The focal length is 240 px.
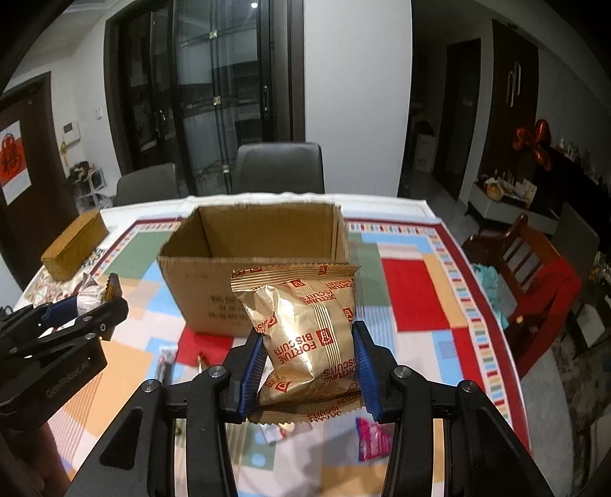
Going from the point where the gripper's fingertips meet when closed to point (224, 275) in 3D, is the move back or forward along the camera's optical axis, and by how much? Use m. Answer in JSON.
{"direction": "forward", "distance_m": 0.123}

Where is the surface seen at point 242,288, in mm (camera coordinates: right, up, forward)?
(-30, -11, 103)

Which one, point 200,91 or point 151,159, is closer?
point 200,91

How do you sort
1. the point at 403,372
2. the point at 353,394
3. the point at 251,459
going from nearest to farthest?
the point at 403,372, the point at 353,394, the point at 251,459

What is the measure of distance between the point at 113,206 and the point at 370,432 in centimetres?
220.2

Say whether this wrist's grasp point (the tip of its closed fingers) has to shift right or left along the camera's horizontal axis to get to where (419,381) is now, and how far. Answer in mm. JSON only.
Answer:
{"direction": "right", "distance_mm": 36}

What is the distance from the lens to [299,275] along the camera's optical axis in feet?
0.376

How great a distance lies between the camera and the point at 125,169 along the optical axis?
143.2 cm

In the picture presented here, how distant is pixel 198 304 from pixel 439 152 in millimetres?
3564

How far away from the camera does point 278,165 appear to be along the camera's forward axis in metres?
0.904

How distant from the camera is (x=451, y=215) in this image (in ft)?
7.019

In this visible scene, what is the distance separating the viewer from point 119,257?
50.2 cm

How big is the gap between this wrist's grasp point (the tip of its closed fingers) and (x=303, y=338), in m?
0.042

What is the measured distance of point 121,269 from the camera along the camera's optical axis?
465 mm

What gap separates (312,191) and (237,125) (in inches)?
34.80

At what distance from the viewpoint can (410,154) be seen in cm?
299.2

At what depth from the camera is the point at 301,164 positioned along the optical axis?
894 mm

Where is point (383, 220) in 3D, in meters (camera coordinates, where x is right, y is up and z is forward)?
(0.200, 0.115, 0.604)

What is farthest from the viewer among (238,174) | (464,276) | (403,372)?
(238,174)

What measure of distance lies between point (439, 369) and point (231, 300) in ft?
1.023

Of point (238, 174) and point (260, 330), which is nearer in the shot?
point (260, 330)

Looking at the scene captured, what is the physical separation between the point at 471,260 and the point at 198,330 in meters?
0.813

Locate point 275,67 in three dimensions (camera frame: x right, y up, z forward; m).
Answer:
(-0.201, 1.169, 1.039)

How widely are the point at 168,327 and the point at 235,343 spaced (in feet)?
0.434

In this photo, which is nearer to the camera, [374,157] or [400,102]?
[400,102]

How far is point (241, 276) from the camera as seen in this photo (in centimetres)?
10.5

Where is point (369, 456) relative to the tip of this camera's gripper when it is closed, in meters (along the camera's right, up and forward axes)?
(0.065, -0.175, 0.059)
